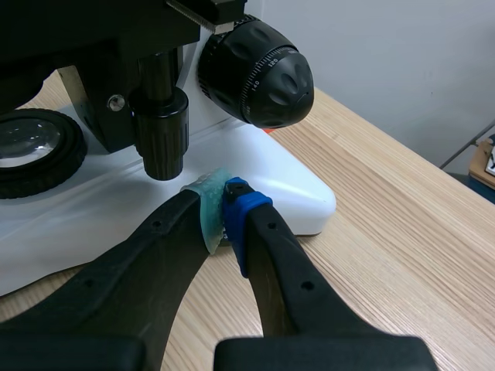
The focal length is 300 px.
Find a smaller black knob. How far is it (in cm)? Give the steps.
Pixel: (253, 73)
Opposite edges: (207, 41), (309, 109)
Apparent size = √((309 - 207)² + (109 - 41)²) = 123 px
Actual size ≈ 6.8 cm
Distance from the camera = focal length × actual size / apparent size = 300 × 6.8 / 123 = 16.6 cm
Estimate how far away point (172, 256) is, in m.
0.091
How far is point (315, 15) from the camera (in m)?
0.880
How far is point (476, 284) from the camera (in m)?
0.256
